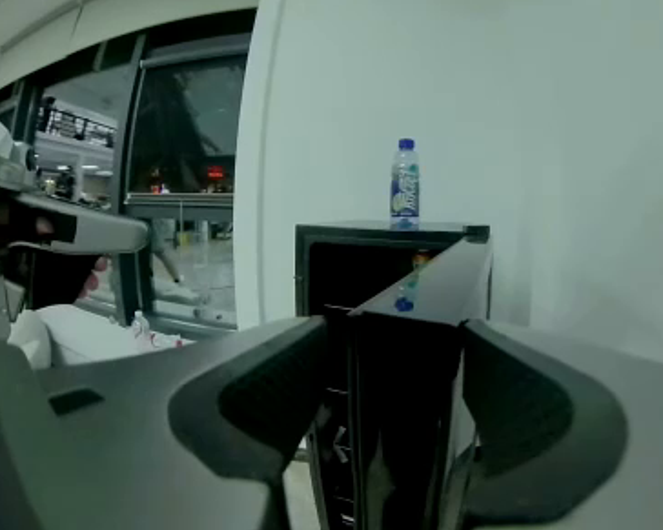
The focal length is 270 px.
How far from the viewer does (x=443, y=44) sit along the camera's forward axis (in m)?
0.711

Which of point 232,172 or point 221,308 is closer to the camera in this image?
point 232,172

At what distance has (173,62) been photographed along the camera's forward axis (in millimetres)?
1217

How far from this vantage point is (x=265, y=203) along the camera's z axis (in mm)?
969

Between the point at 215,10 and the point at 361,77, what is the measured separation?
101.3 cm

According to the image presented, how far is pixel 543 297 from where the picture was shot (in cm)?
73.3

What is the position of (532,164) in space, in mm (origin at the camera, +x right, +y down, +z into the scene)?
(632, -293, 678)

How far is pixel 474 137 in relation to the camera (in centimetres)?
76.0

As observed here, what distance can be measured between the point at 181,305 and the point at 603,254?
1881 millimetres

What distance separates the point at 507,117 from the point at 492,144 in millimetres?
121

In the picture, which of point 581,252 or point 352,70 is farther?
point 352,70

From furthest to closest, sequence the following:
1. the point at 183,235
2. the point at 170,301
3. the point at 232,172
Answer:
the point at 170,301
the point at 183,235
the point at 232,172

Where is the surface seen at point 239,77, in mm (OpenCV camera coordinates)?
(-508, -890, 1176)

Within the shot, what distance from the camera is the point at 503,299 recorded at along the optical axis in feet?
2.751

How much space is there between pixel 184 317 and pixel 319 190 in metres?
1.188

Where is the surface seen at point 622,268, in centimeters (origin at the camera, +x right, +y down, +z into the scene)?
(62.3, 5.5, 41.0)

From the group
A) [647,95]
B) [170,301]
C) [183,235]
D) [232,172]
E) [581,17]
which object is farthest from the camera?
[170,301]

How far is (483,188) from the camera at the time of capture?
0.789 m

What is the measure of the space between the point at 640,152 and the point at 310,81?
1006mm

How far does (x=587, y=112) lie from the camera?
0.424m

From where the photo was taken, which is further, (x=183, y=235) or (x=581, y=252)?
(x=183, y=235)

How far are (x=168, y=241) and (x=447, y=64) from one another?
1.592 meters

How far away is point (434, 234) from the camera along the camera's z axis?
1.554 ft
